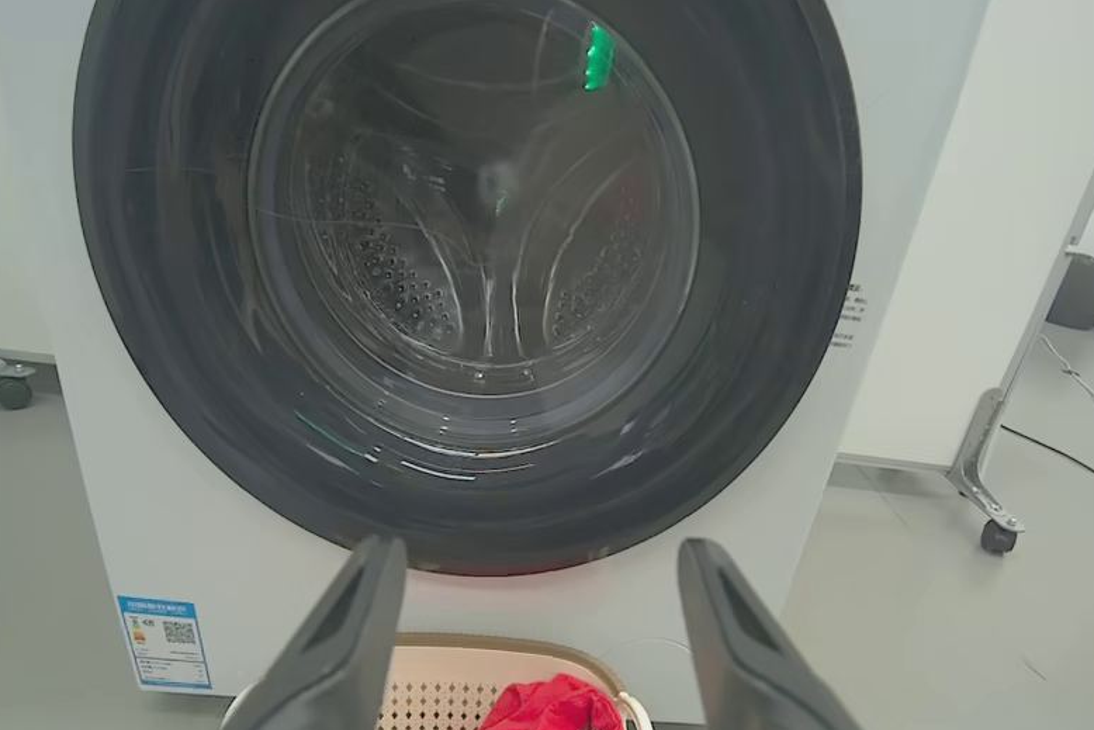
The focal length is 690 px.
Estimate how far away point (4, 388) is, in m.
1.054
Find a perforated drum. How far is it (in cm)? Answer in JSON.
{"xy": [384, 276], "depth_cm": 49.0}
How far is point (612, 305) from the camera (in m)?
0.482
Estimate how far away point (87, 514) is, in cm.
87.4
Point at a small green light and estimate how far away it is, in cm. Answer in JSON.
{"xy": [598, 55], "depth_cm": 39.2}
